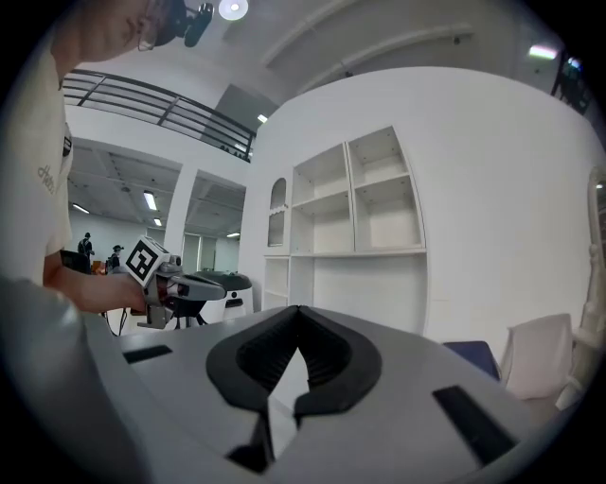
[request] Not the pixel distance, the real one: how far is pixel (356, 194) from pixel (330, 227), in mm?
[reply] 360 millimetres.
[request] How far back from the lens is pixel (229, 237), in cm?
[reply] 665 centimetres.
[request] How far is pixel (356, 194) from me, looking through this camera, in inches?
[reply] 26 inches.
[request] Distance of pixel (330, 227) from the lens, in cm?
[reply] 100 centimetres.
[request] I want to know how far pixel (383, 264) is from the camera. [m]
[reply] 0.73 metres.
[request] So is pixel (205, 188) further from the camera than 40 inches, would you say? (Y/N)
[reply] Y.
